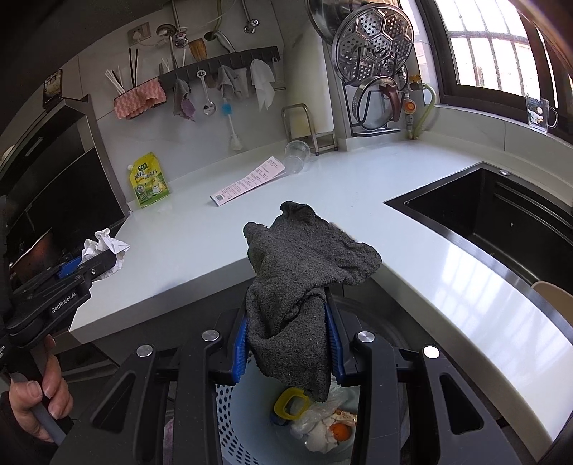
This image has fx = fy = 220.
Query: Looking at this photo, what's the depth of the point at (345, 191)?
Result: 37.8 centimeters.
Query: Depth of the point at (337, 354) from the viewer?
Result: 7.1 centimeters.
Query: Give me the range from the camera to the point at (278, 336).
Result: 8.8 centimeters.
Query: distance from camera to the point at (349, 333)?
Result: 8.0 centimeters.
